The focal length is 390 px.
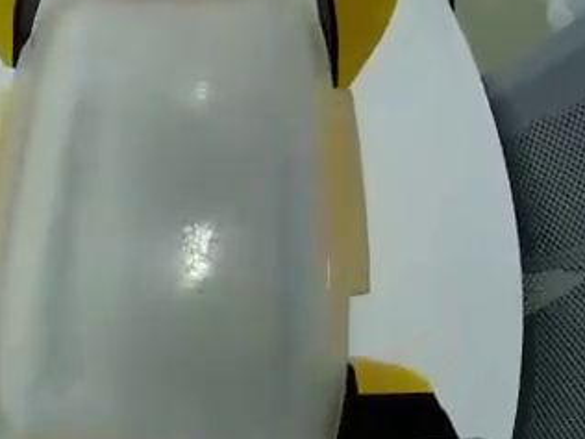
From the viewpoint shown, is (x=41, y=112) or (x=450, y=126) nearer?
(x=41, y=112)

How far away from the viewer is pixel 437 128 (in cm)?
21.6

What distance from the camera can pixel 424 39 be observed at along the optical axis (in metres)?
0.234

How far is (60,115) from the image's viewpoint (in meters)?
0.122

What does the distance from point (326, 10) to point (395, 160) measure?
0.358ft

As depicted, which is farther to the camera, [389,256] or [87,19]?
[389,256]

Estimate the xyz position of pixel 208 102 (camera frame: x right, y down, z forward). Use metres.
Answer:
(-0.029, -0.042, 0.134)

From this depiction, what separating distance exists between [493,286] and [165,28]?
210 mm

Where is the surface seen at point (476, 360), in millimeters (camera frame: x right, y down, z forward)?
(106, 76, 189)

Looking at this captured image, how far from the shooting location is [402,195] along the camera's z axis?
20.0 cm

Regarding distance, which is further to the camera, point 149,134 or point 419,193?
point 419,193

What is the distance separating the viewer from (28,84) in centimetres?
12.0

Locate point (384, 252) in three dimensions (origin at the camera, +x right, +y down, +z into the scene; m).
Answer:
(0.046, 0.017, 0.190)

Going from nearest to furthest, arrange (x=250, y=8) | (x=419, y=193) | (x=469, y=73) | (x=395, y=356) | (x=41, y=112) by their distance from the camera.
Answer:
(x=41, y=112) → (x=250, y=8) → (x=395, y=356) → (x=419, y=193) → (x=469, y=73)

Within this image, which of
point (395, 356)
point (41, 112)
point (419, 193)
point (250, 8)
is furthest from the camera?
point (419, 193)

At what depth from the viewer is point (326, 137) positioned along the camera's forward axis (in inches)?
5.51

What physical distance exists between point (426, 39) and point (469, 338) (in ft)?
0.595

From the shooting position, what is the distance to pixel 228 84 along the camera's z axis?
0.137m

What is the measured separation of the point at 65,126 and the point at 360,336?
6.11 inches

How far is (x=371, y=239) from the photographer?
0.625ft

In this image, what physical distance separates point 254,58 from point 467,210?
144mm

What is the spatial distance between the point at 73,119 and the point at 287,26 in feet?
0.310

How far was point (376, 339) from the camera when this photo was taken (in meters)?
0.180
